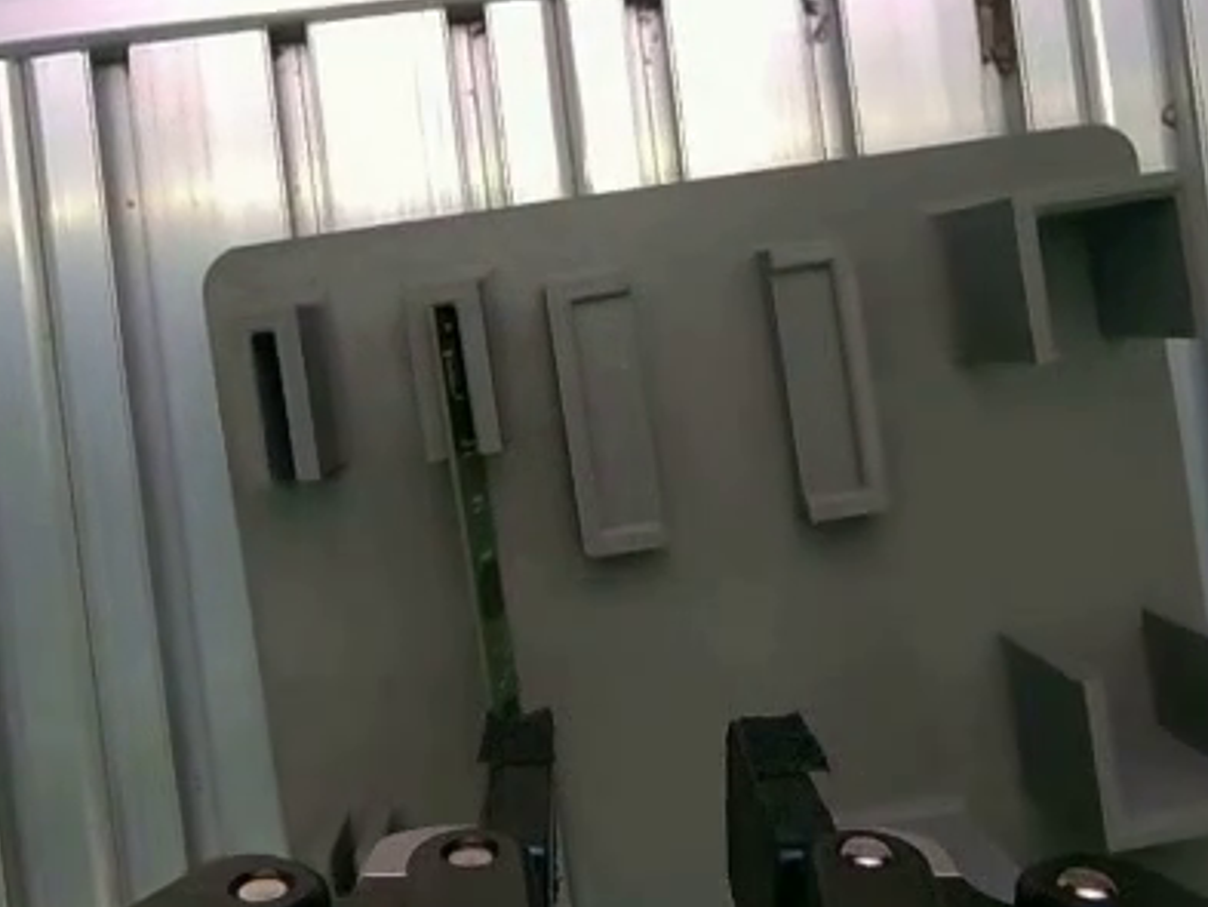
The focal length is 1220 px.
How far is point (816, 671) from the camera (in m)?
0.264
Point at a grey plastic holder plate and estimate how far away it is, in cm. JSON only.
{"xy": [991, 499], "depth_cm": 26.6}
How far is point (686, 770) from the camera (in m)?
0.263
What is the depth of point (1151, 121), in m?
0.278
